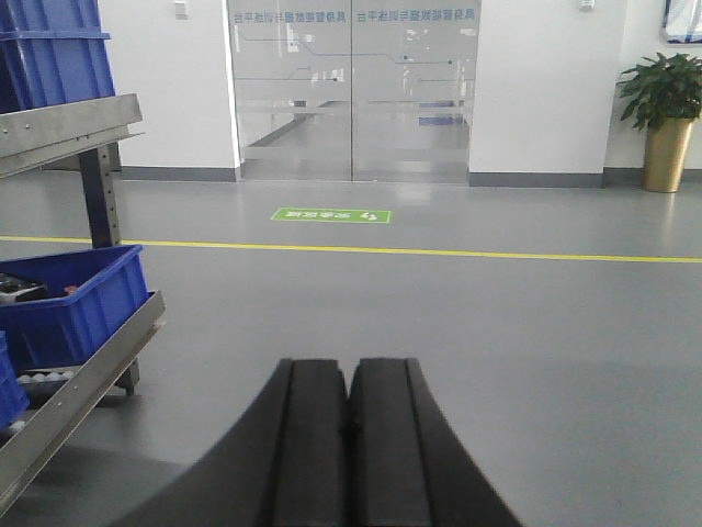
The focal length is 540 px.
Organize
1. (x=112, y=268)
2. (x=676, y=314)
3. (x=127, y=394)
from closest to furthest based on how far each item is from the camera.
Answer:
(x=112, y=268) < (x=127, y=394) < (x=676, y=314)

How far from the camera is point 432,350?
1878 millimetres

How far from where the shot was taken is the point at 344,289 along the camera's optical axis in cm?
236.6

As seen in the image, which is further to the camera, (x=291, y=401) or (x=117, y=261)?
(x=117, y=261)

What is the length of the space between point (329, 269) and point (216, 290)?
1.760 feet

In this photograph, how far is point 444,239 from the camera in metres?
2.94

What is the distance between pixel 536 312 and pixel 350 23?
2571mm

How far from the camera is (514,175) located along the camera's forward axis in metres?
3.99

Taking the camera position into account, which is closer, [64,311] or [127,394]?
[64,311]

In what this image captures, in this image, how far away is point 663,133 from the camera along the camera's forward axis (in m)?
3.70

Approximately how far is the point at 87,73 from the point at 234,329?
103.6cm

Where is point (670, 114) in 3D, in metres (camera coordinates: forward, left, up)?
(3.592, -2.187, 0.821)

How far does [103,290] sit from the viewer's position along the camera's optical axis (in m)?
1.37

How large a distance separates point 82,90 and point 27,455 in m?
0.83

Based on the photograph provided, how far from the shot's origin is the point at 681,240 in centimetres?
287.9

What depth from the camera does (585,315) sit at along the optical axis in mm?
2119

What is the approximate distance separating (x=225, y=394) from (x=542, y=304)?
1.31 metres

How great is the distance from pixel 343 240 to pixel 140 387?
146.3cm

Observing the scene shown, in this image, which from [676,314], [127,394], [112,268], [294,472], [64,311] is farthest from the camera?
[676,314]

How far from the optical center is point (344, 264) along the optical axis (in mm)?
2632

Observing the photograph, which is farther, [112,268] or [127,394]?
[127,394]

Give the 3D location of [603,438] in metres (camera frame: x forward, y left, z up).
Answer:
(1.461, -0.710, -0.532)

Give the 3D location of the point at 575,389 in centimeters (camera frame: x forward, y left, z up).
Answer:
(166.8, -72.5, -45.7)
